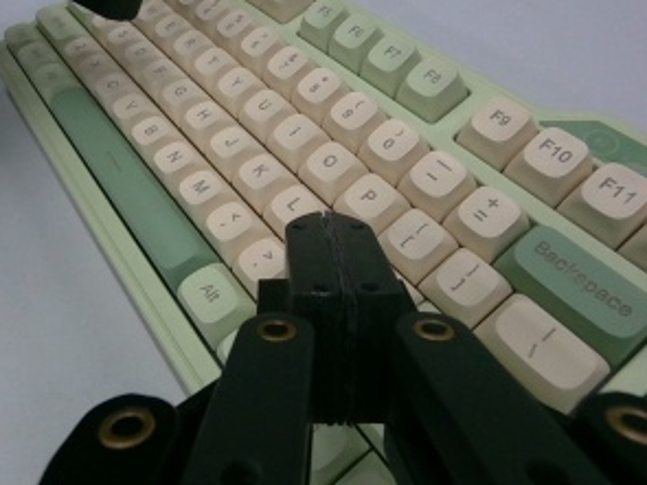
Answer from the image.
The real-world width of the green Backspace key at [580, 277] is close to 0.7in.
As far as I can tell, the green Backspace key at [580, 277] is 4.7in from the camera.
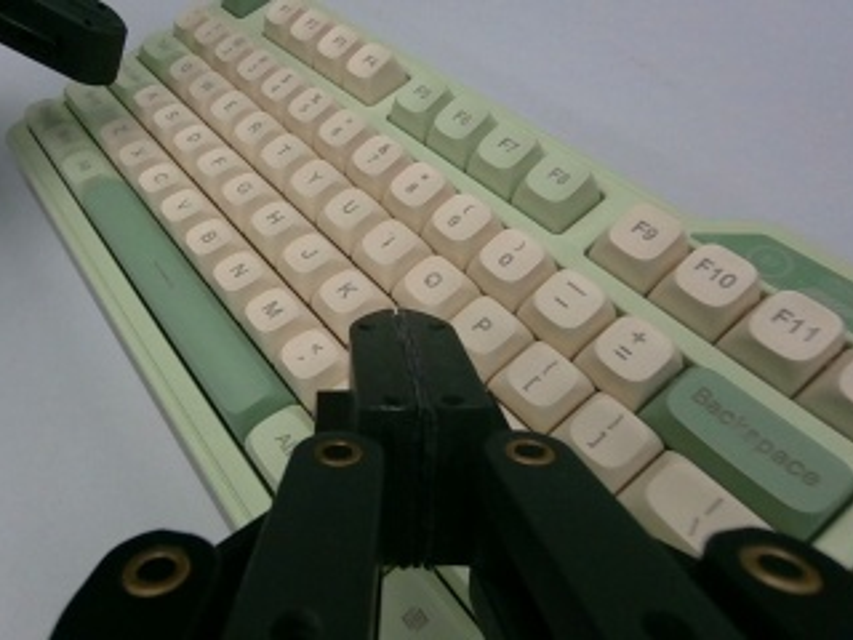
The real-world width of the Backspace key at [761, 446] is close to 0.7in.
As far as I can tell, the space bar at [169, 302] is 6.7in from the camera.
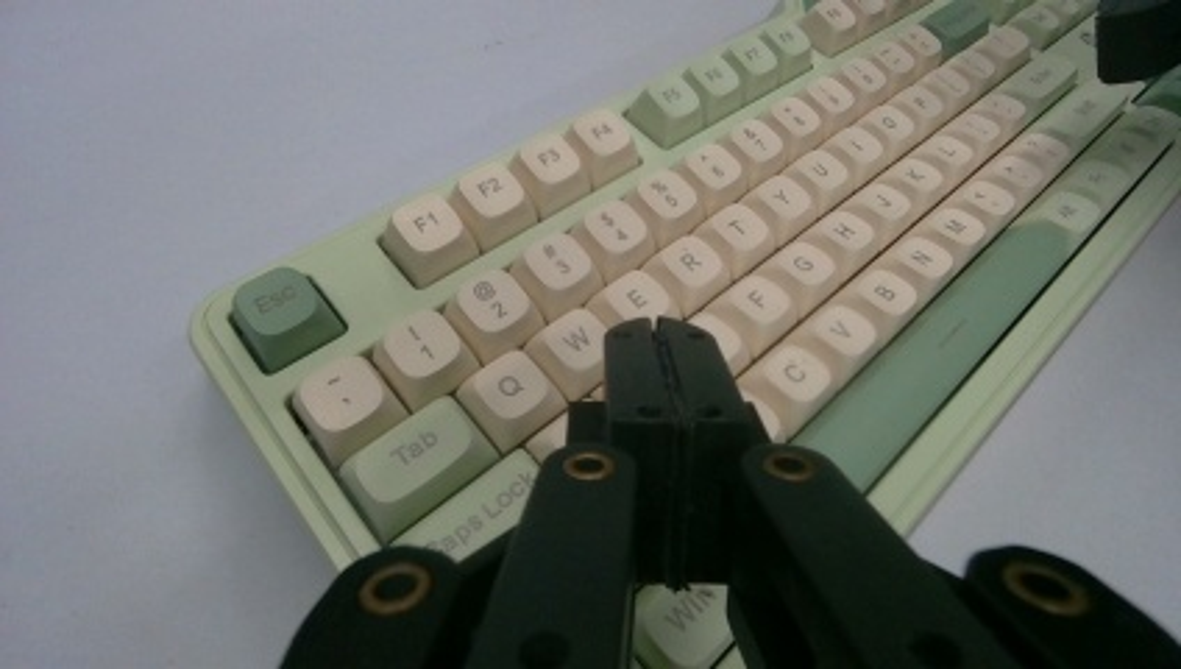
The real-world width of the Esc key at [285, 316] is close to 0.7in.
As far as I can tell, the Esc key at [285, 316] is 5.1in from the camera.
